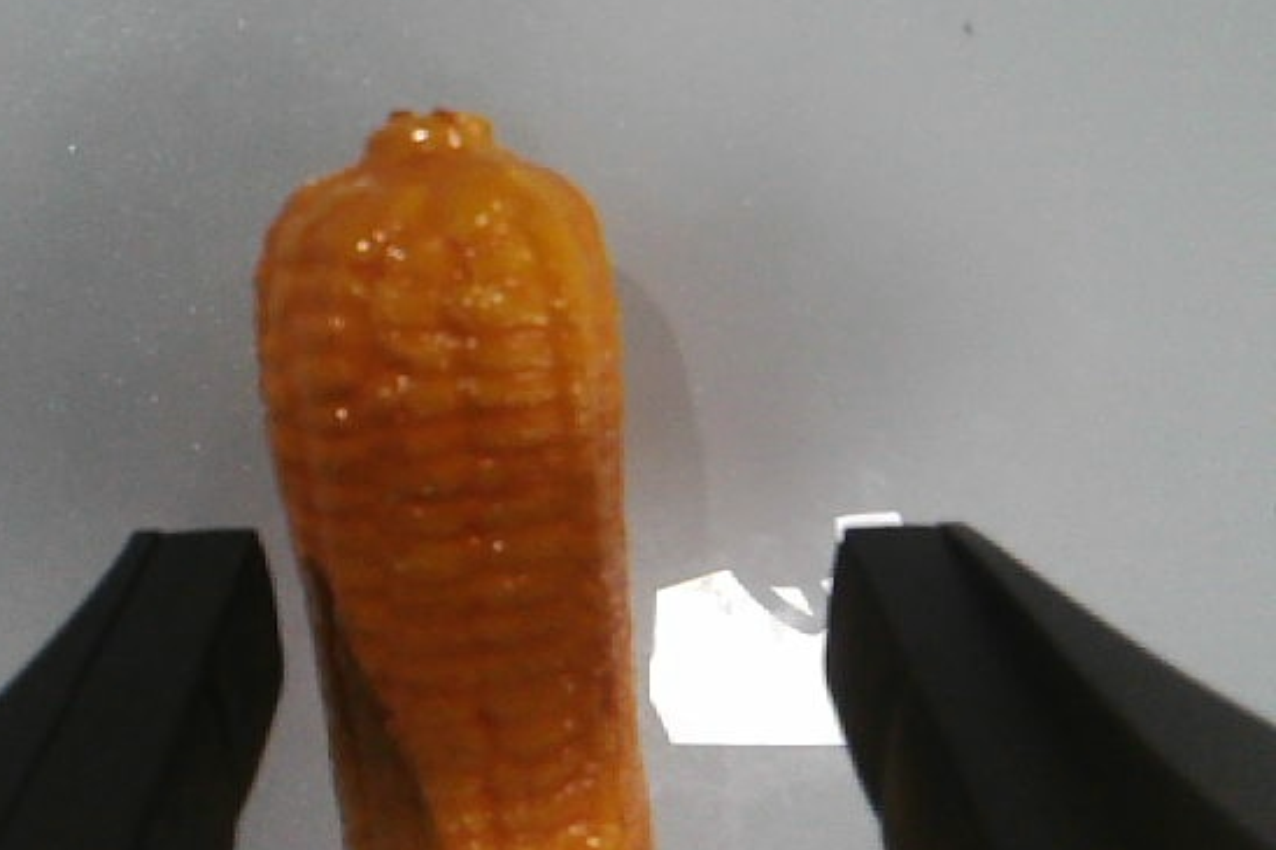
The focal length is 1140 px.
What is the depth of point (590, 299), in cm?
13.1
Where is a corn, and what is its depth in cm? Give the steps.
Pixel: (441, 313)
Edge pixels: (290, 518), (620, 496)
Size in the image = √((620 - 290)² + (518 - 496)²) = 331 px
Real size ≈ 3.8 cm
Depth = focal length · real size / size in the image = 1140 · 3.8 / 331 = 13.1 cm
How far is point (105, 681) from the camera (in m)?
0.087
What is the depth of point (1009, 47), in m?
0.165
